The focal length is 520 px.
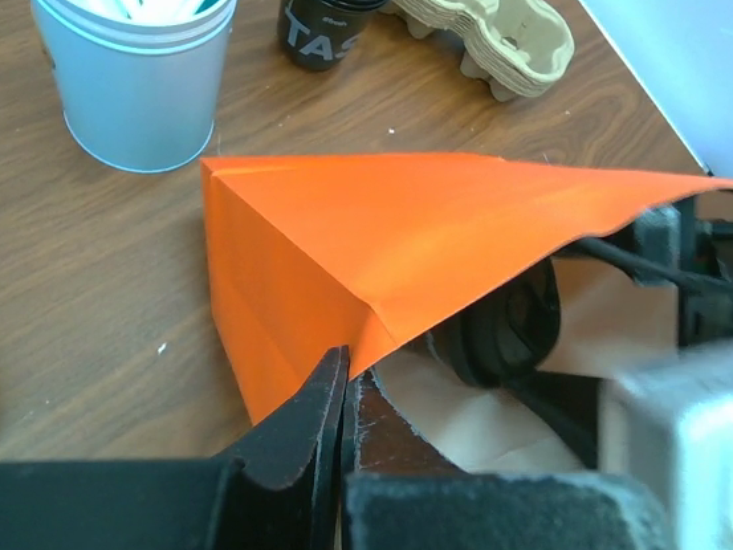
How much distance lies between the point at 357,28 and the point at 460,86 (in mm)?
158

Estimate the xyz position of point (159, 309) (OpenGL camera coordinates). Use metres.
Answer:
(-0.145, -0.024, -0.366)

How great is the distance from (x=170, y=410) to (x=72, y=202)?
161mm

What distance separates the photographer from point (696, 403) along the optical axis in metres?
0.094

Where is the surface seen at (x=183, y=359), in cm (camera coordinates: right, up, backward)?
(-12.7, -5.9, -36.2)

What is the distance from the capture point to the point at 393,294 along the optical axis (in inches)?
5.49

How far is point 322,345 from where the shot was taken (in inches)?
6.63

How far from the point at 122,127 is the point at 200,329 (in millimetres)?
144

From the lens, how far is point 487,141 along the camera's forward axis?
0.524 metres

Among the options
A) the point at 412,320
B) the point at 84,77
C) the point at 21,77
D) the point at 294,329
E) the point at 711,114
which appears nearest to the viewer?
the point at 412,320

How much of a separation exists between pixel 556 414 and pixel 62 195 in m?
0.348

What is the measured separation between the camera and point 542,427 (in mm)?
246

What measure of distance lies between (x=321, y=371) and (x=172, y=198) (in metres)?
0.311

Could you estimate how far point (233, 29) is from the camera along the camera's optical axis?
0.455 meters

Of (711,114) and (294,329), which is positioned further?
(711,114)

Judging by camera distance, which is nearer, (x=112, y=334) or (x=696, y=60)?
(x=112, y=334)

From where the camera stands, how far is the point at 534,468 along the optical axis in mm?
233

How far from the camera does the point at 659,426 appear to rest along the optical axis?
9.8 centimetres

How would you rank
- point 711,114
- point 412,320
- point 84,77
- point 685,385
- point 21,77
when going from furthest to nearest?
point 711,114
point 21,77
point 84,77
point 412,320
point 685,385

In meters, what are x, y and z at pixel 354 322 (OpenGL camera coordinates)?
(-0.003, -0.013, -0.143)

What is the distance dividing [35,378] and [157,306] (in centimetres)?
8.4

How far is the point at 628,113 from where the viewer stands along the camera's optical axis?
624 millimetres

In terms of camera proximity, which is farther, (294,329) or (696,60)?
(696,60)
